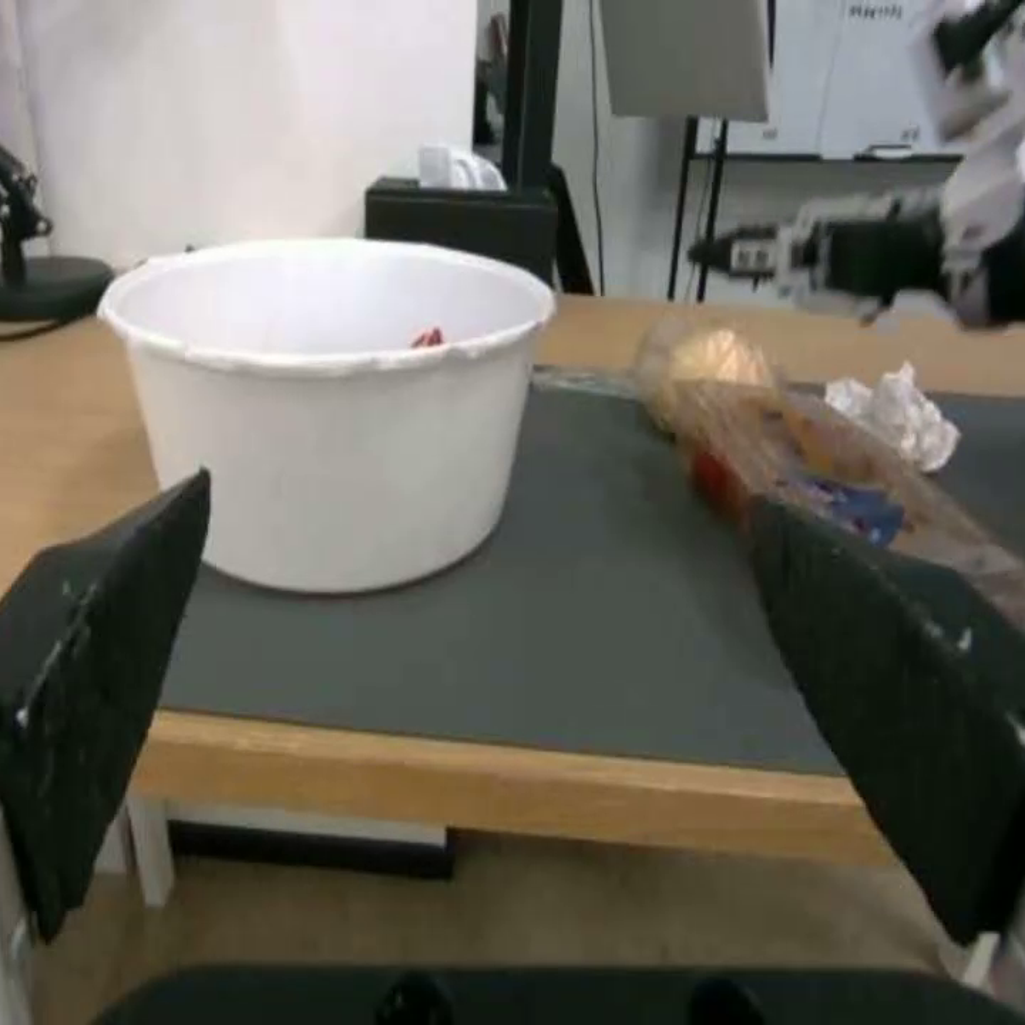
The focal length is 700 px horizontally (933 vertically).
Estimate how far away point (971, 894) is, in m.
0.08
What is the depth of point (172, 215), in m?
0.88
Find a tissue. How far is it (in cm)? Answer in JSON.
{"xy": [893, 410], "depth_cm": 44.9}
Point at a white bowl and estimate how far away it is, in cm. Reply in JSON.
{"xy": [358, 450], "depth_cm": 30.3}
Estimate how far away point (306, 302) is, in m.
0.47
